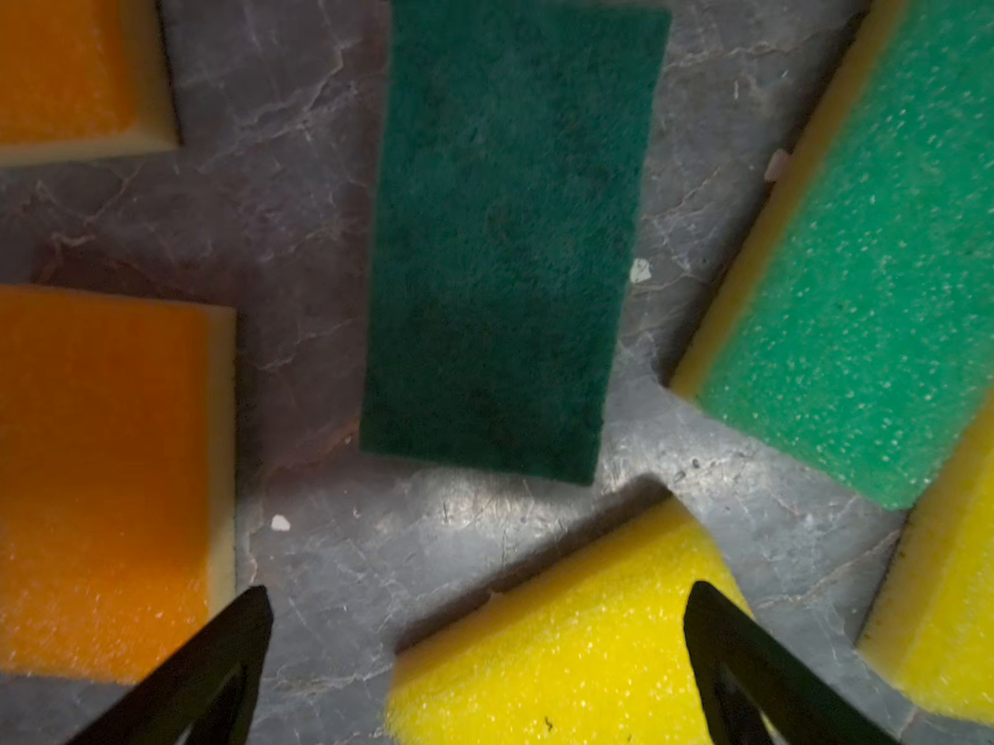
Operator: In a horizontally flipped copy of this image, which side of the dark green sponge located at (506, 238) would the orange sponge located at (92, 477) be on, right or left?
Robot: Right.
Operator: If the image were displayed upside down on a monitor, which of the orange sponge located at (92, 477) or the dark green sponge located at (506, 238) would a viewer see further down the screen?
Robot: The dark green sponge.
Operator: After rotating the photo 90 degrees counterclockwise, is the dark green sponge located at (506, 238) lower or higher than the orange sponge located at (92, 477)?
Robot: Higher.
